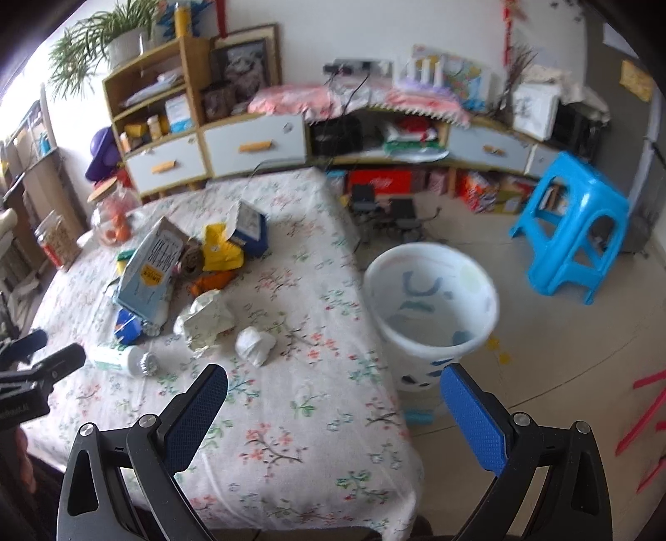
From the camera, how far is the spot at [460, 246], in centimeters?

84.3

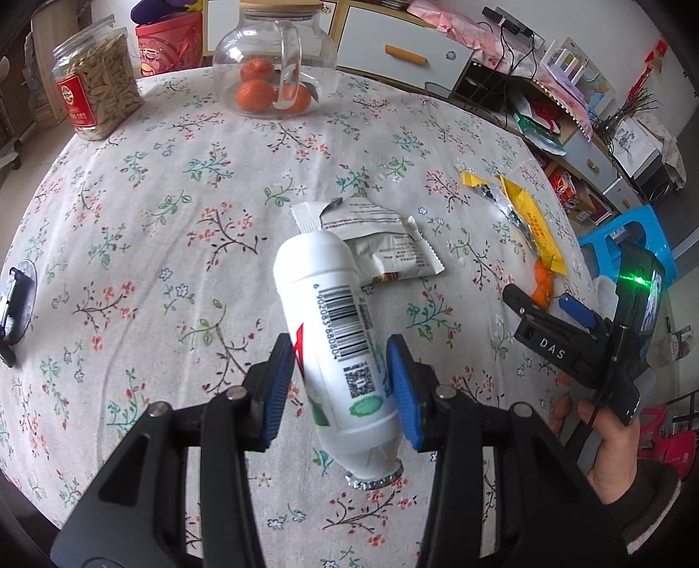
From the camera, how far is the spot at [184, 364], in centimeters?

13.2

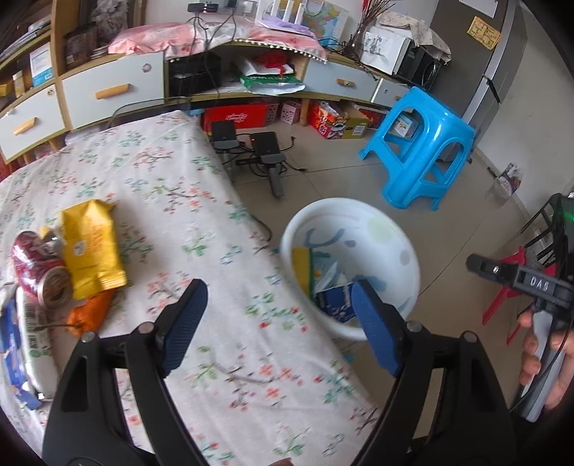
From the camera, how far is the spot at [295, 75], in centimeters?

78.4

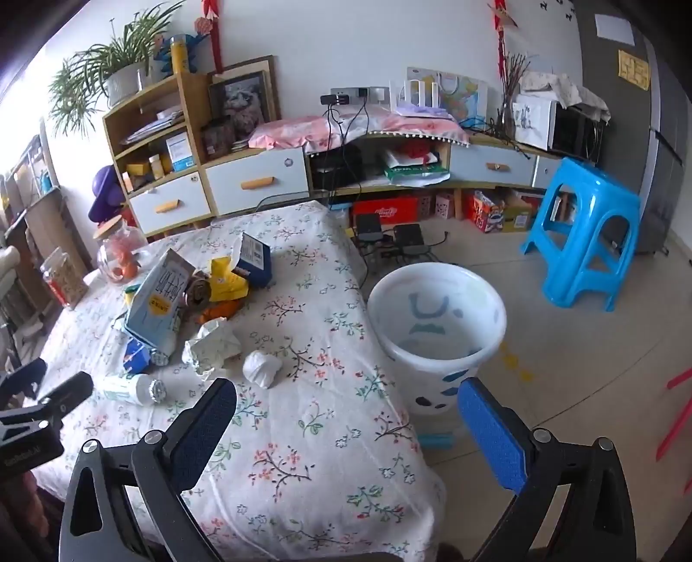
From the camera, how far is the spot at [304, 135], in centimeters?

76.0

